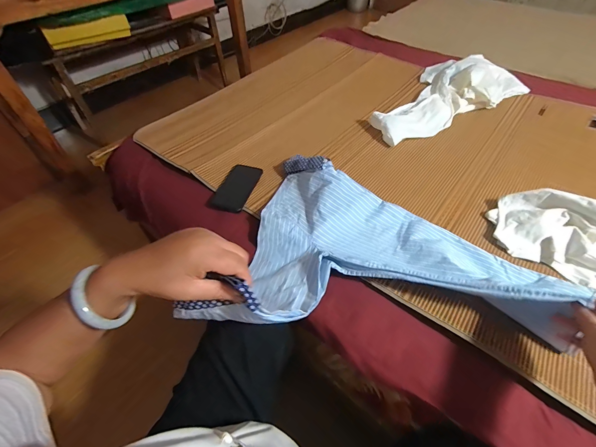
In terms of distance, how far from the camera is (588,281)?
553mm

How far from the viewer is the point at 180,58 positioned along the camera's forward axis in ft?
6.20

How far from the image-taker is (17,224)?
1.32 m

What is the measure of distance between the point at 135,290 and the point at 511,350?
563 millimetres

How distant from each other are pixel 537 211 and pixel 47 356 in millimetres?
858

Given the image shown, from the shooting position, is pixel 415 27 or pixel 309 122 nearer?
pixel 309 122

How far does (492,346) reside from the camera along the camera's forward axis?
47.4 cm

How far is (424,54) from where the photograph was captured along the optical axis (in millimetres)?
1380

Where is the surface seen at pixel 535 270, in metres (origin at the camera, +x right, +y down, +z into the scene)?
(0.479, 0.094, 0.585)

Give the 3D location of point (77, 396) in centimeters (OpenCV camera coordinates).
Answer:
(-65.3, 51.2, 85.7)

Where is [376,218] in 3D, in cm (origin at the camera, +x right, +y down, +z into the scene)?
(17.4, -1.1, 64.6)

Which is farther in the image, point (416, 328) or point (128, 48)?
point (128, 48)

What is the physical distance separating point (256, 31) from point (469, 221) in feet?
8.38

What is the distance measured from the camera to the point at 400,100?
3.422 feet

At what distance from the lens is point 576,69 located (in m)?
1.21

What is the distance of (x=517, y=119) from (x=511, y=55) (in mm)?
617

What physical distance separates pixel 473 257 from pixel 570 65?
49.45 inches

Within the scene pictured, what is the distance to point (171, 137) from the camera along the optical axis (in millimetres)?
873

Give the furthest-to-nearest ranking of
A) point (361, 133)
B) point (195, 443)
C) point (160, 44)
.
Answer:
point (160, 44)
point (361, 133)
point (195, 443)

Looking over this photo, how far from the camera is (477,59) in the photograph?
1053 millimetres

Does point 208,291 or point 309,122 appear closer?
point 208,291

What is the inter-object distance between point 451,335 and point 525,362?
0.367 ft

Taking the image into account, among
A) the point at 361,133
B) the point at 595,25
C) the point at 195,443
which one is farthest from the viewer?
the point at 595,25
